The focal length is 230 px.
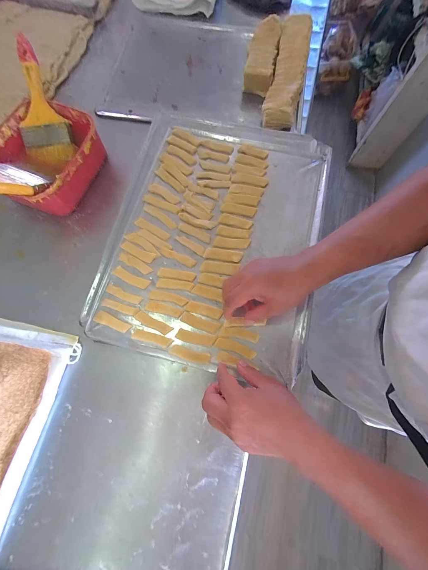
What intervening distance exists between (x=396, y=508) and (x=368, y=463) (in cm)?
3.5

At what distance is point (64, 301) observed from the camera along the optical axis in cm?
40.8

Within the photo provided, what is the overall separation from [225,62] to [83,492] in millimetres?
892

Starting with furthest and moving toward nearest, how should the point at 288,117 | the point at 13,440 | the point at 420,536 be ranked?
the point at 288,117
the point at 13,440
the point at 420,536

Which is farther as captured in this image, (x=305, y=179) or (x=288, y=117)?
(x=288, y=117)

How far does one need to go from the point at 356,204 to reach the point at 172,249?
1.50m

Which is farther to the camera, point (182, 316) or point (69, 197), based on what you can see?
point (69, 197)

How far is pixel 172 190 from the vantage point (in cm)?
43.4

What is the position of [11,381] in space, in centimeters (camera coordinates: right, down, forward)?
(-29.4, 13.9, 34.1)

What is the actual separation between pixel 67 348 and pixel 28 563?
272 millimetres

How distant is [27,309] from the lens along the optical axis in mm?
403

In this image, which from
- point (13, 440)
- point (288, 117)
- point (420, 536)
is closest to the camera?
point (420, 536)

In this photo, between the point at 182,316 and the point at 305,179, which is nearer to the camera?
the point at 182,316

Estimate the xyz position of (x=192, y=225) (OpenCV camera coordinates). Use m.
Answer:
(-0.038, -0.105, 0.412)

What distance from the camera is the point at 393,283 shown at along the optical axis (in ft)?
1.00

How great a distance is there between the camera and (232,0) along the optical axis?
0.63 metres

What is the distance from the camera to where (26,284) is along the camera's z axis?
415 mm

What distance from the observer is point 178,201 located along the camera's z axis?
0.43 meters

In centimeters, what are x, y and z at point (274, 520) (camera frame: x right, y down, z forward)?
(27.5, 107.0, 104.2)

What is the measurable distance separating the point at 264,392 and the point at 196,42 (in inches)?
32.18

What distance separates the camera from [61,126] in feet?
1.46

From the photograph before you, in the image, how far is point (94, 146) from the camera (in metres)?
0.44

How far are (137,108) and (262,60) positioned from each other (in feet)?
1.00
